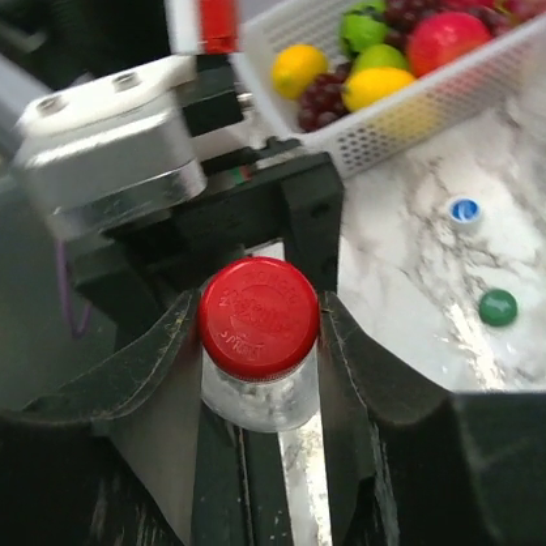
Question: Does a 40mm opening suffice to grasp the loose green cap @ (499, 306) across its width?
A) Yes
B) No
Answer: A)

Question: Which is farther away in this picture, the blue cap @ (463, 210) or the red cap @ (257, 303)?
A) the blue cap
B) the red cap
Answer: A)

